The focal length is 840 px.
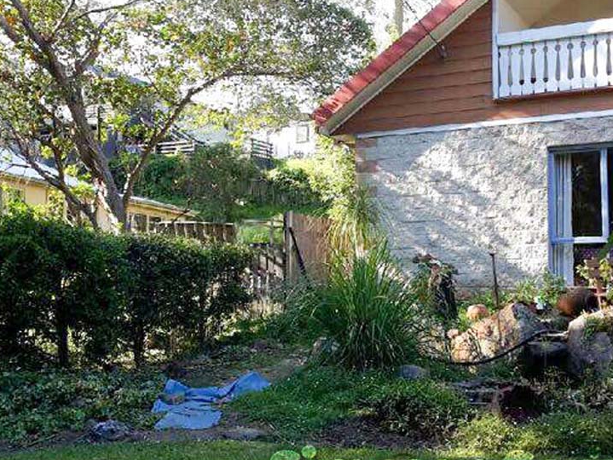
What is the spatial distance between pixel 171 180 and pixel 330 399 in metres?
24.3

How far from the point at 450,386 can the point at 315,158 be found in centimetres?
1624

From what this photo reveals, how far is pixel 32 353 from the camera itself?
8452 millimetres

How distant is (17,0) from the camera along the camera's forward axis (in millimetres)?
12944

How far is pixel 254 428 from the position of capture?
6.60 metres

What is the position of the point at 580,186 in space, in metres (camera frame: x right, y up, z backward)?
(3.81, 0.60, -11.69)

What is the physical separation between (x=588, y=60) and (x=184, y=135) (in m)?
8.72

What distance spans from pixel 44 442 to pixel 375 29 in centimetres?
1843

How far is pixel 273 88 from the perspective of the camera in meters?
16.8

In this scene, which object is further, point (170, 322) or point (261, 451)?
point (170, 322)

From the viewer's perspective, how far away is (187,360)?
10.0 metres

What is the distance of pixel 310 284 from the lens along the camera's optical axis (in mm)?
10090

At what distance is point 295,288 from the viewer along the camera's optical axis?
36.7 feet

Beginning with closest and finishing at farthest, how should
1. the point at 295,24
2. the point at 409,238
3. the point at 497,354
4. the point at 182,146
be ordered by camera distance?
the point at 497,354 < the point at 409,238 < the point at 295,24 < the point at 182,146

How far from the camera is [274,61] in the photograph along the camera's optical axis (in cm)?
1554

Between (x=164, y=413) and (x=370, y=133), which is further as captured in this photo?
(x=370, y=133)

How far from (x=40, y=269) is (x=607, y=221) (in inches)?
290

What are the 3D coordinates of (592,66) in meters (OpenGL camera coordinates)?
(3.94, 2.26, -11.51)

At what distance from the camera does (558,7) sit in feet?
45.0

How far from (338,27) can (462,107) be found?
242 inches

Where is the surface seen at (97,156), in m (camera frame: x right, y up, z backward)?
(-3.65, 1.29, -14.68)

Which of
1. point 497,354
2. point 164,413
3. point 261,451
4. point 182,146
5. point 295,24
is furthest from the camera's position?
point 182,146

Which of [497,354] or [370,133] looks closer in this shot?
[497,354]
